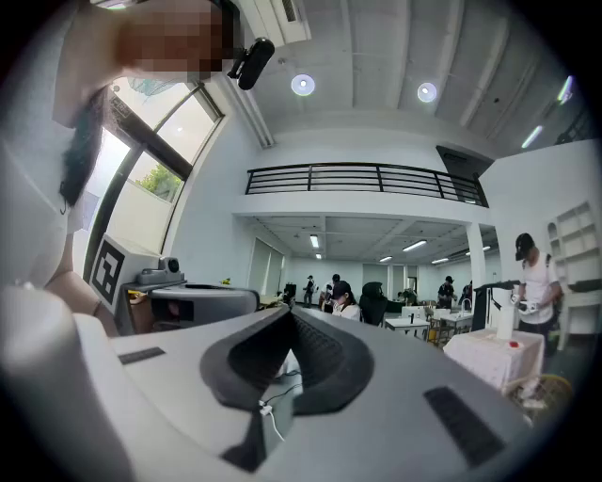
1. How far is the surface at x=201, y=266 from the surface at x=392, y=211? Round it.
353 cm
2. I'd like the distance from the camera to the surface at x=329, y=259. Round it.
560 cm
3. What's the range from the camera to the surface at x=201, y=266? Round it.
219 cm
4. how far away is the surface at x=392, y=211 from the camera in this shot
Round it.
224 cm
